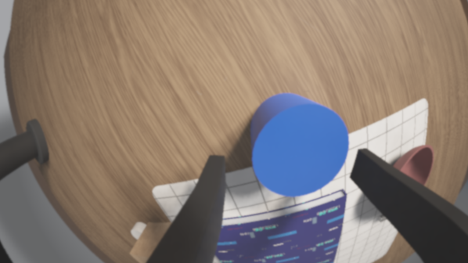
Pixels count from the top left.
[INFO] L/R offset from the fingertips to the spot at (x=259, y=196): left by 16 millimetres
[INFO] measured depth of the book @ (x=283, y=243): 153 millimetres
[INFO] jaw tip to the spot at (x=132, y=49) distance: 163 millimetres
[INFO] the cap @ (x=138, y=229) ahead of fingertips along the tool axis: 32 millimetres
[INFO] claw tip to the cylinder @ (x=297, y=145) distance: 23 millimetres
